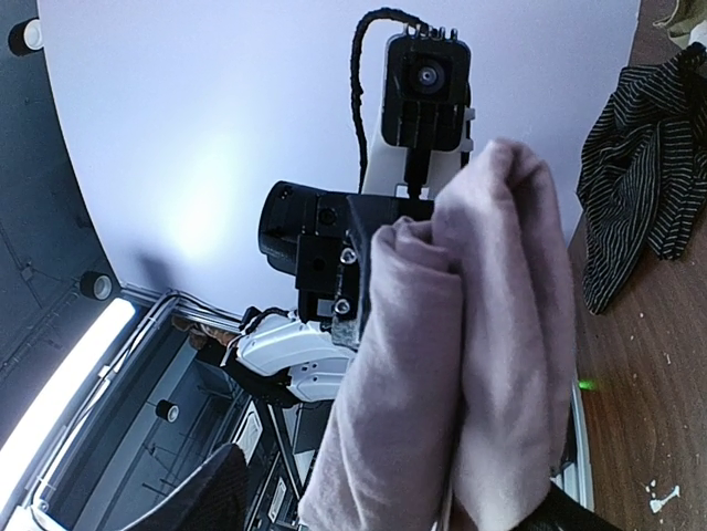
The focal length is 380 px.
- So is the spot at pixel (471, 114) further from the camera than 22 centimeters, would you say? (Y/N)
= N.
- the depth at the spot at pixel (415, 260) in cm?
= 7.5
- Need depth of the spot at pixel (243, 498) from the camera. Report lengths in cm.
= 8.5
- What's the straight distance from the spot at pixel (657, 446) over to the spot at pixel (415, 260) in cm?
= 26.4
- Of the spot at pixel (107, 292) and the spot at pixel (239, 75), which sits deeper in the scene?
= spot at pixel (107, 292)
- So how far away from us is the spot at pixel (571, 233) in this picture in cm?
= 47.1
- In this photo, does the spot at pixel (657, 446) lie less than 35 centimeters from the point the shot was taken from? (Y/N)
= Y.
